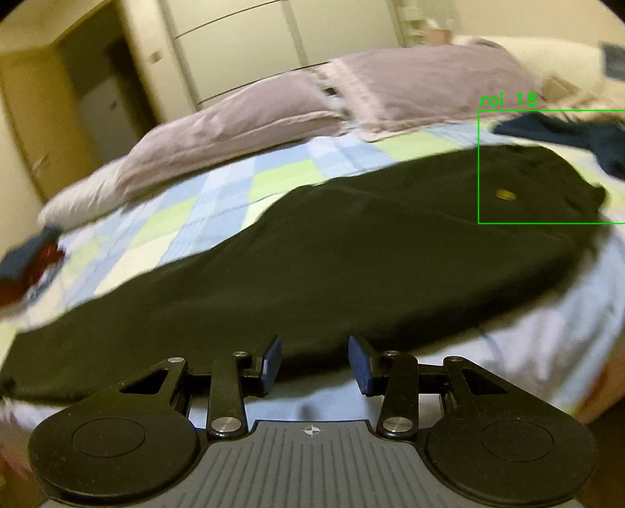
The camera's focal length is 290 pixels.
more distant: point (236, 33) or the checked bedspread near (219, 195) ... Point (236, 33).
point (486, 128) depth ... 56 cm.
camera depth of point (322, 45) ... 170 cm.
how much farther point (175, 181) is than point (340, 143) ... 13 cm.
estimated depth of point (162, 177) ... 76 cm.
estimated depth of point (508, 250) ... 20 cm.
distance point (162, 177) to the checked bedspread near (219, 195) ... 33 cm.
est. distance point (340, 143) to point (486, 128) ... 38 cm.
